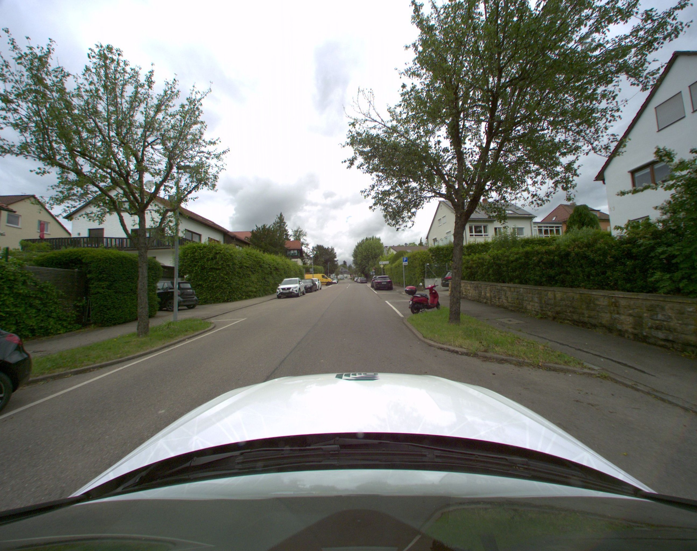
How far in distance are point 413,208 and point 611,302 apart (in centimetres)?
570

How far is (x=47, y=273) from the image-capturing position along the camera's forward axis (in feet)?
26.5

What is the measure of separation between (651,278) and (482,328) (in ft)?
10.8

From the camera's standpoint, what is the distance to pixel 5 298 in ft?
22.5

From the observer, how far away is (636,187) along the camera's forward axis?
5.41 metres

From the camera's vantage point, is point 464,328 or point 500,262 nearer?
point 464,328

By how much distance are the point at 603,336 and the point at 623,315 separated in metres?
0.56

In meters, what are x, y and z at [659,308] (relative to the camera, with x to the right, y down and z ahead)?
(5.64, 0.64, 4.81)

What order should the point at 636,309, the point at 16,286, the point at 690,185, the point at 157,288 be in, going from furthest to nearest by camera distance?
the point at 157,288 > the point at 16,286 > the point at 636,309 > the point at 690,185

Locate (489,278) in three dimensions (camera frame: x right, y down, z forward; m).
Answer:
(6.08, 0.21, 11.67)

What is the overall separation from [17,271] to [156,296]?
426 cm

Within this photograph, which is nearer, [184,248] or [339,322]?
[339,322]

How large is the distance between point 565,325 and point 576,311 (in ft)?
1.45

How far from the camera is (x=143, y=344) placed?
21.1 feet

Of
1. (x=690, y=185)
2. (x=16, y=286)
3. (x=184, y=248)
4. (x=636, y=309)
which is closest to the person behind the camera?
(x=690, y=185)

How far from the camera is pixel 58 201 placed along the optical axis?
7193 mm

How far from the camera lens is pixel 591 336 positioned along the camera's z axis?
5.62 m

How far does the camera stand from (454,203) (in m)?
7.47

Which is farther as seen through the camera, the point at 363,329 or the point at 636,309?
the point at 363,329

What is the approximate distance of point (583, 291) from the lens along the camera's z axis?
6.37 meters

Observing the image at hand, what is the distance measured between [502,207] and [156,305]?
13993 mm

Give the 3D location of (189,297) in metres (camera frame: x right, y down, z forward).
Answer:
(-8.86, 1.27, 14.10)

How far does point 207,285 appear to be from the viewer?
17808 mm
